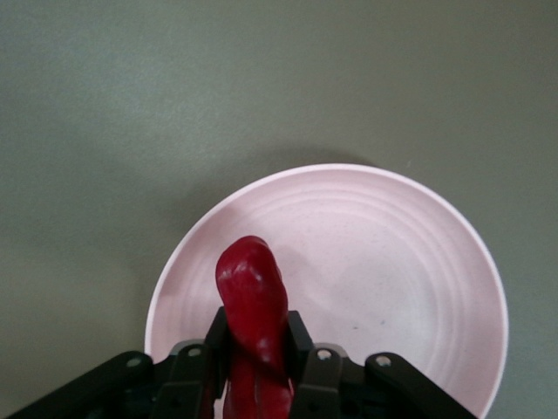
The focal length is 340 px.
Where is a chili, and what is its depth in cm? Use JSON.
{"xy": [253, 305], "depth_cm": 13.1}
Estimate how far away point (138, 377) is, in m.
0.106
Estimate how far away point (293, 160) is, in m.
0.199
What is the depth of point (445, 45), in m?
0.199
